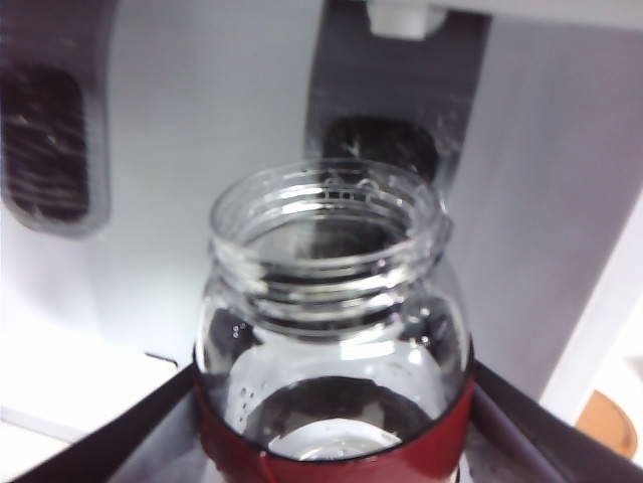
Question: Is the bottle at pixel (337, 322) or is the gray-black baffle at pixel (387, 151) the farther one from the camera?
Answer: The gray-black baffle sits farther back.

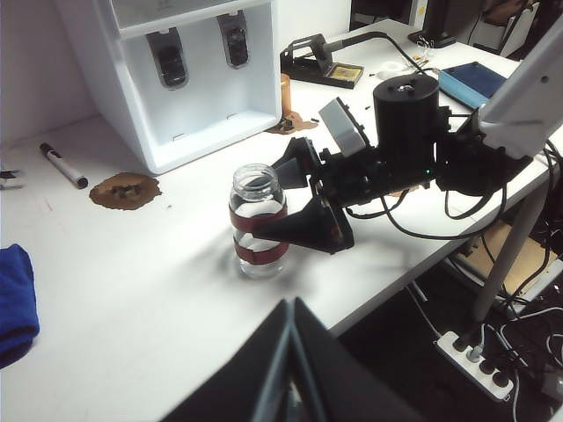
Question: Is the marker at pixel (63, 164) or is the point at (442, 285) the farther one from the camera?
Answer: The point at (442, 285) sits farther back.

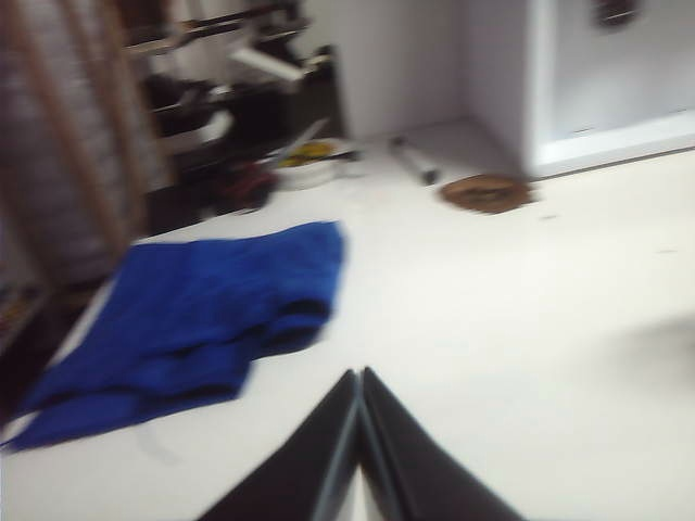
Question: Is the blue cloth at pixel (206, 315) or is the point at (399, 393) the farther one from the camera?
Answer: The blue cloth at pixel (206, 315) sits farther back.

